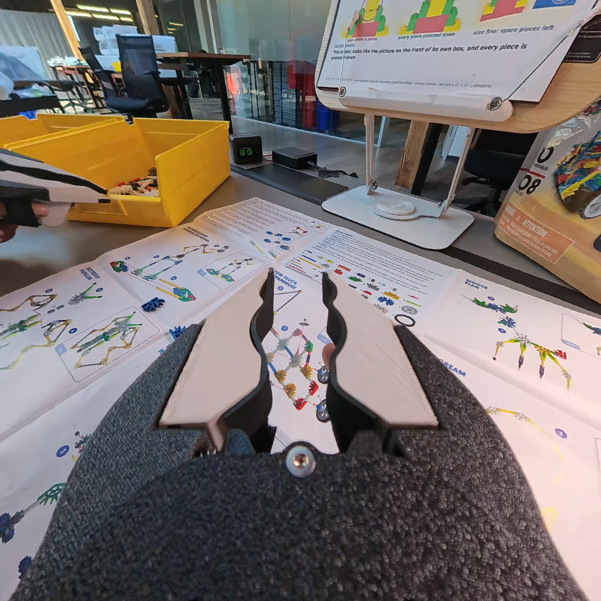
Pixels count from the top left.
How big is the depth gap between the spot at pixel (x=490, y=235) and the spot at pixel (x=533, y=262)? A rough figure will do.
5 cm
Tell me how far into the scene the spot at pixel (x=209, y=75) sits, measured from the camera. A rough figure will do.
464 cm
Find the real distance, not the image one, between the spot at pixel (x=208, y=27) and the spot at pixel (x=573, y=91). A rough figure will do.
711 cm
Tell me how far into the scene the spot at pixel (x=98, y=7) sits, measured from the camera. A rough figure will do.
486 cm
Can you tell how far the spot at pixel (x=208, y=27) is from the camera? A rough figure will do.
483 cm
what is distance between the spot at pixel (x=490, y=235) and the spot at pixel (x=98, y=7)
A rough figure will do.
826 cm
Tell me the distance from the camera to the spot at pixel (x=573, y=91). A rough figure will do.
23 cm
